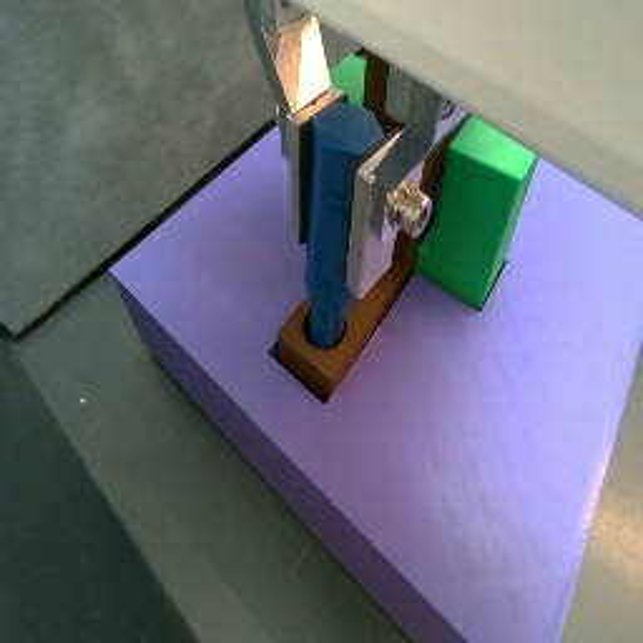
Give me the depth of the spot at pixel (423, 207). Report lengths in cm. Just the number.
11
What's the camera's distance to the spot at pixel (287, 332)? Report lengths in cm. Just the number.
17
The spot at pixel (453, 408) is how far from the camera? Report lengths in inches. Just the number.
6
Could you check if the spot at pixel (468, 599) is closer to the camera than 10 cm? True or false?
false
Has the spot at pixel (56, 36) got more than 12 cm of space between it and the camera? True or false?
true
